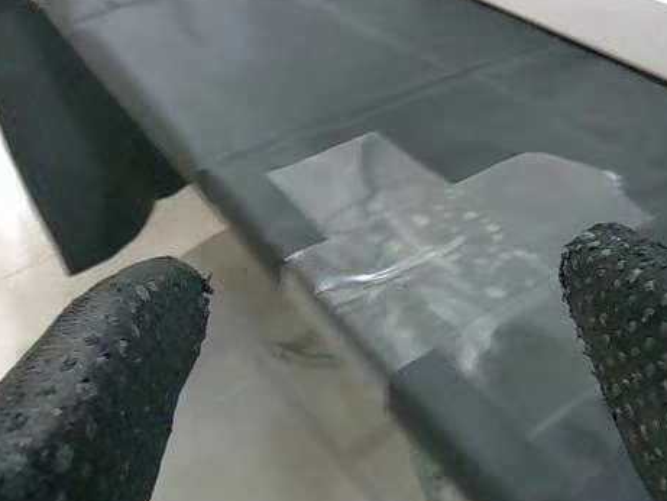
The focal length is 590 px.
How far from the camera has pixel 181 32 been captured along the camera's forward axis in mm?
299

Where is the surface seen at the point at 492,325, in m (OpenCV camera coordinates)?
(0.040, 0.019, 0.149)

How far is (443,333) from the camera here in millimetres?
148

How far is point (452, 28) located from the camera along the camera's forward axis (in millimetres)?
296

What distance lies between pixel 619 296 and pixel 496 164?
125mm

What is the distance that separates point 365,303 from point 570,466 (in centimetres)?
6.2

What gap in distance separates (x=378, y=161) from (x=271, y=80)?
0.08 metres

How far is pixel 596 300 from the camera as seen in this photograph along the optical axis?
0.294 ft

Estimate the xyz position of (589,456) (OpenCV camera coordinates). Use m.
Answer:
(0.052, 0.042, 0.121)

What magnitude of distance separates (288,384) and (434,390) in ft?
2.77

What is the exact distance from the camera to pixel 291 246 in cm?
17.7

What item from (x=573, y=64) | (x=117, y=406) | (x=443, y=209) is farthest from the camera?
(x=573, y=64)

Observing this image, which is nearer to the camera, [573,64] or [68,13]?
[573,64]

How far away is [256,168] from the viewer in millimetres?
205

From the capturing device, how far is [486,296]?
15.7 cm

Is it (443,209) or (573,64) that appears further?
(573,64)

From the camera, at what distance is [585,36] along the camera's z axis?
28.6cm

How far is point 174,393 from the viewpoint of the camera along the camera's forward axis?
8.9cm

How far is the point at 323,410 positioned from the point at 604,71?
0.75 meters

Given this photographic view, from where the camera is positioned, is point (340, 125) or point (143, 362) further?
point (340, 125)

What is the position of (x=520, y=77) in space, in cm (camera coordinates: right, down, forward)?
(8.1, -7.5, 25.2)

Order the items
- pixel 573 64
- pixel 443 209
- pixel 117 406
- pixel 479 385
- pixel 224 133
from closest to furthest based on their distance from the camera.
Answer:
pixel 117 406 → pixel 479 385 → pixel 443 209 → pixel 224 133 → pixel 573 64

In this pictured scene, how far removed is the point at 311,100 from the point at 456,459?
0.16 metres
